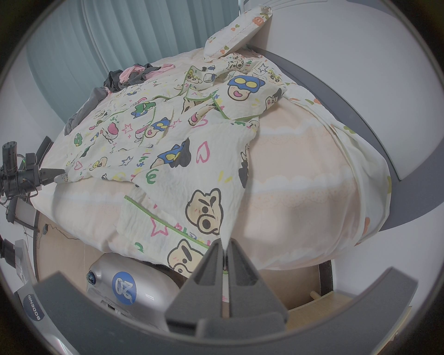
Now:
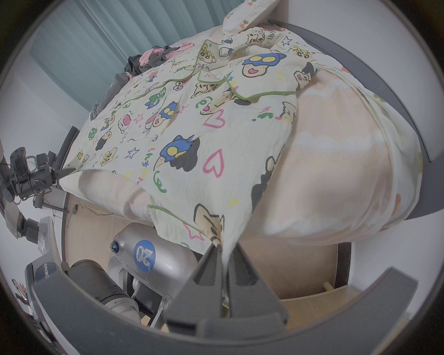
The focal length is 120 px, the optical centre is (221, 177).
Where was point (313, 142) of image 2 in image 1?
[288, 183]
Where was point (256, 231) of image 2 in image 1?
hidden
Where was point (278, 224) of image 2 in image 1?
[259, 261]
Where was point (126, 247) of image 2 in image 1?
[104, 278]
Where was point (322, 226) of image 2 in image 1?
[298, 257]
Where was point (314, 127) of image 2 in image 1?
[288, 168]
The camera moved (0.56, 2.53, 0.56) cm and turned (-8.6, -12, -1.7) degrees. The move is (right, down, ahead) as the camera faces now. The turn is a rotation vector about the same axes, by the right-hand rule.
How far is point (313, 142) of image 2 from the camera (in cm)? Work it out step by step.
Same point in image 1: (288, 183)
Lens distortion: too large to triangulate
Depth by eye ≈ 9.2 cm
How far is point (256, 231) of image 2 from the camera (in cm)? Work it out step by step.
Same point in image 1: hidden, so can't triangulate
Depth by eye ≈ 10.0 cm
